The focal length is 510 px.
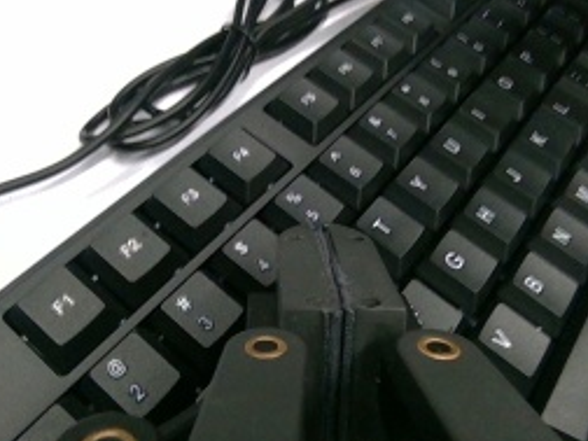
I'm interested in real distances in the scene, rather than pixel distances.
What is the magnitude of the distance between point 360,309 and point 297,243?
2.2 cm

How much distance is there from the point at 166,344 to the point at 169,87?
0.095 m

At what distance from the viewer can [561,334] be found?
0.412 feet

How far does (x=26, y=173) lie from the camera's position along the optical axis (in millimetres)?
134

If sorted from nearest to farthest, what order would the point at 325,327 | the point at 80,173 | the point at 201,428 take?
the point at 201,428 < the point at 325,327 < the point at 80,173

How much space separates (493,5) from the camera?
0.192m

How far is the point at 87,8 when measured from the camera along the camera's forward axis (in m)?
0.191

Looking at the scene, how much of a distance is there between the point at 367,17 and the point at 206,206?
0.100 meters

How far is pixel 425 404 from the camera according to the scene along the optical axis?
0.061m

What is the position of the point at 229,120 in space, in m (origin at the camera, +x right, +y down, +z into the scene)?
(-0.018, -0.028, 0.144)

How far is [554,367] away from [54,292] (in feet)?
0.376

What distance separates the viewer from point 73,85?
0.168 meters

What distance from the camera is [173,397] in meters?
0.098

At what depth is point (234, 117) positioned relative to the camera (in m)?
0.145

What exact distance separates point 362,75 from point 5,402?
4.98 inches

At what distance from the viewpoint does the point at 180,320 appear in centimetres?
10.6

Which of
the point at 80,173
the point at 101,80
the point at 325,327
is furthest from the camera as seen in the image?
the point at 101,80

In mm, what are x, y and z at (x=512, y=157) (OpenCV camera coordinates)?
(63, -18, 150)

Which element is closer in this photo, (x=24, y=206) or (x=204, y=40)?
(x=24, y=206)

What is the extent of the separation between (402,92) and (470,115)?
0.022 meters

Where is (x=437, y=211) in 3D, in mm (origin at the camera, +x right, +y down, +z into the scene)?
(37, -2, 134)
